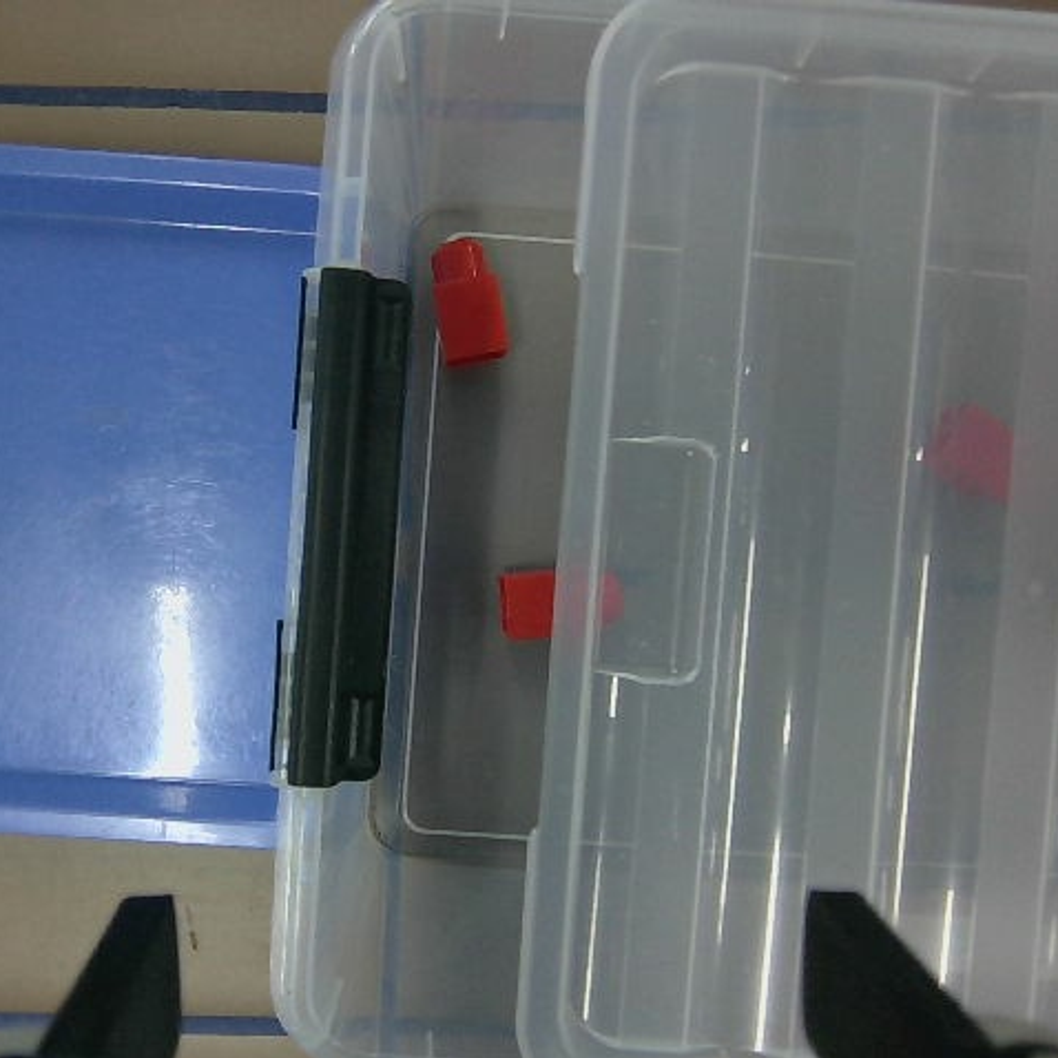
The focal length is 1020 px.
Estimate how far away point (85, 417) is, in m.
0.521
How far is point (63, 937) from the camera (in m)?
0.526
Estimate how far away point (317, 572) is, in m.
0.352
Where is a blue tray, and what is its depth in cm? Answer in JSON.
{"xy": [65, 326], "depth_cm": 52.0}
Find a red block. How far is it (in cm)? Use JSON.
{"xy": [472, 326], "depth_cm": 48.9}
